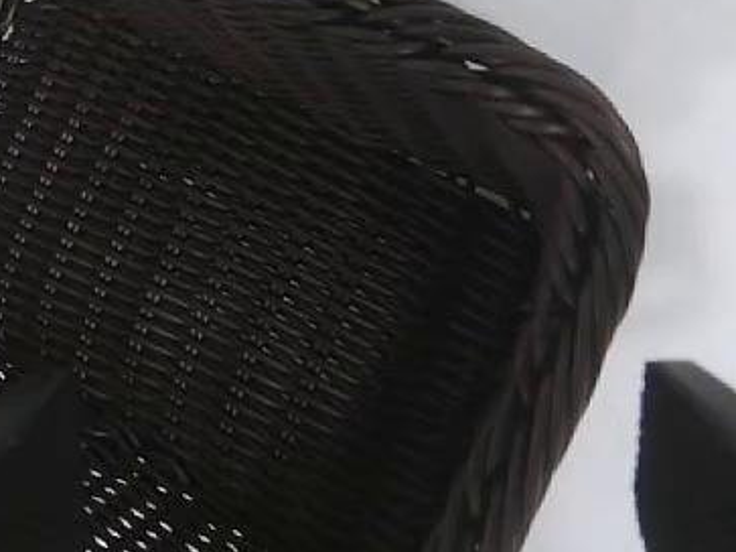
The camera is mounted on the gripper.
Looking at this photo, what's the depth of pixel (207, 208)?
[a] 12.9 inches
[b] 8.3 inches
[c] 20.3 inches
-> a
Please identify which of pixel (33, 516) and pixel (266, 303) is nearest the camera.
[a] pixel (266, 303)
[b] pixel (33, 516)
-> b
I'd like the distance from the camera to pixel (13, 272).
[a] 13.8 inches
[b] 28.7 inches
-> a
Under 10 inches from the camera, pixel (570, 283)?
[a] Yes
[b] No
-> a
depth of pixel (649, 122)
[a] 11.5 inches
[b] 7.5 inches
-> a
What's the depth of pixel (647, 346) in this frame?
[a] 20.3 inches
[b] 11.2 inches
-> b
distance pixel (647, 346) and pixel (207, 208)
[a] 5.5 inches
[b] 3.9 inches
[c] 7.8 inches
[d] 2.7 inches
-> a
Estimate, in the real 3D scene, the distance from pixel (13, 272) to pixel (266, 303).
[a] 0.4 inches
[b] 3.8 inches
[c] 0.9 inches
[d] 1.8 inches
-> b
